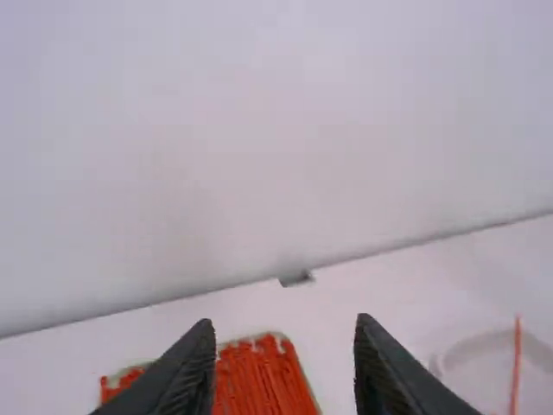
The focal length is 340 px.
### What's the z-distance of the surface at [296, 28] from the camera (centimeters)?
About 46.1cm.

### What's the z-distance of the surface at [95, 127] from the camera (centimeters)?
About 43.5cm.

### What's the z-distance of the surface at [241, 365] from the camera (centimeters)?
About 47.6cm.

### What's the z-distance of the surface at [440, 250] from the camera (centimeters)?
About 74.2cm.

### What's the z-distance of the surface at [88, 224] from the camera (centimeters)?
About 49.3cm.

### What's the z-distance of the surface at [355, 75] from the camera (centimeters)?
About 52.4cm.

